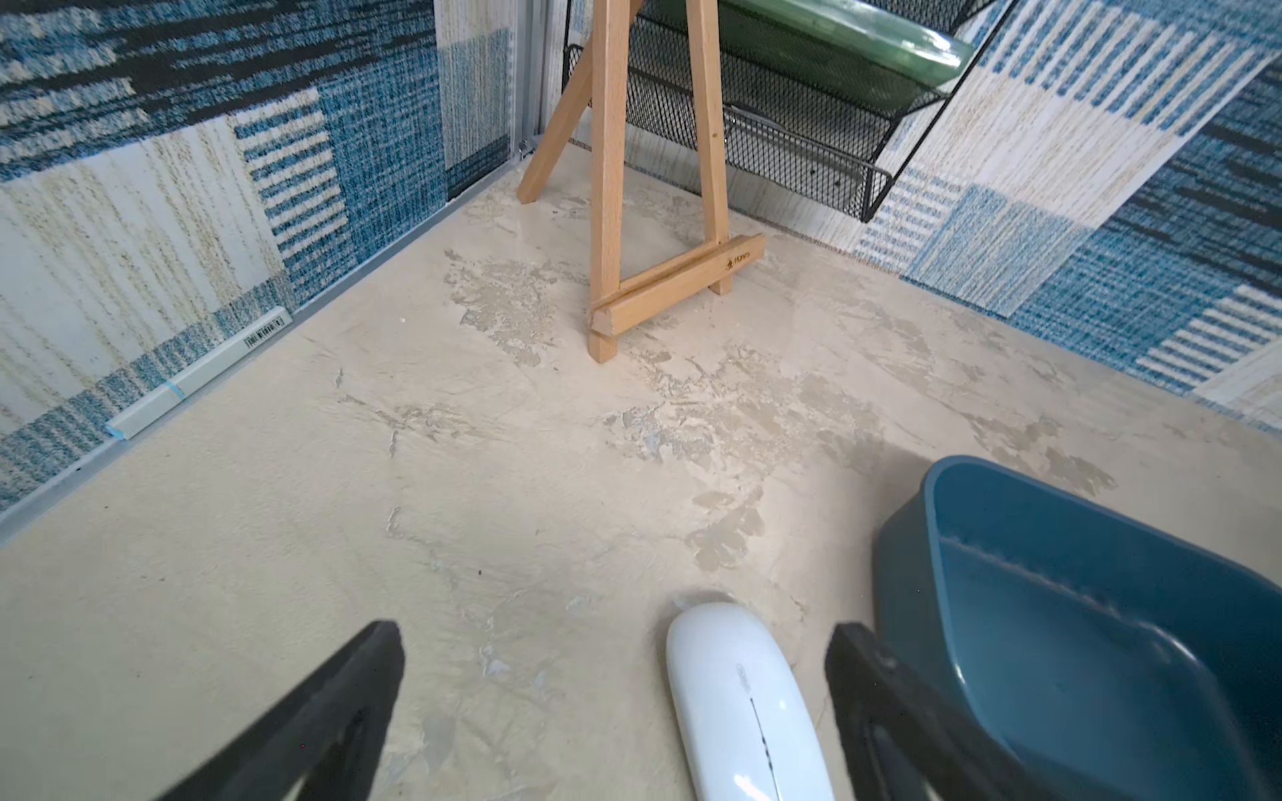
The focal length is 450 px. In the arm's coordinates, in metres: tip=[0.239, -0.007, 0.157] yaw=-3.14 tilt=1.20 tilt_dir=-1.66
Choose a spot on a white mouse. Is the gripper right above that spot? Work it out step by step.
White mouse: at (754, 755)
Where the gripper would land: (548, 731)
Offset right in the picture: about 0.085 m
Offset up in the picture: about -0.009 m
Picture right, in the arm's axes = (cos(yaw), sin(yaw)) = (cos(-3.14), sin(-3.14)) = (-1.000, -0.002)
Picture up, in the arm's axes = (-sin(yaw), cos(yaw)) = (0.002, -1.000)
Move = offset right * picture right + offset up * picture up = 0.085 * (-1.000, -0.002) + (-0.009) * (0.002, -1.000) = (-0.085, 0.009) m
Target = tip + move = (0.239, -0.007) + (-0.085, 0.009) = (0.154, 0.002) m
Distance to move = sqrt((-0.085)^2 + 0.009^2) = 0.085 m
Lined up (within 0.02 m)? 0.085 >= 0.02, so no
